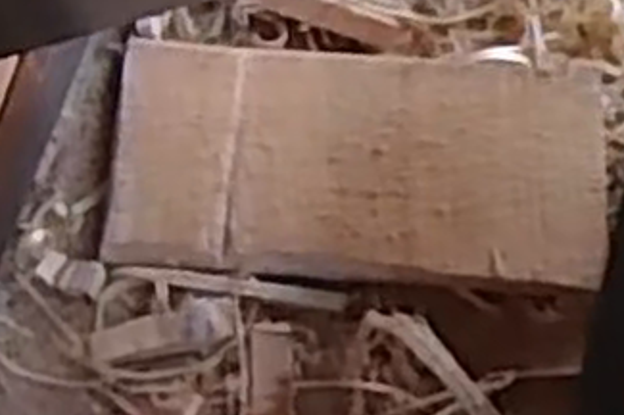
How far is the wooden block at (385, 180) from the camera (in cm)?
37.8
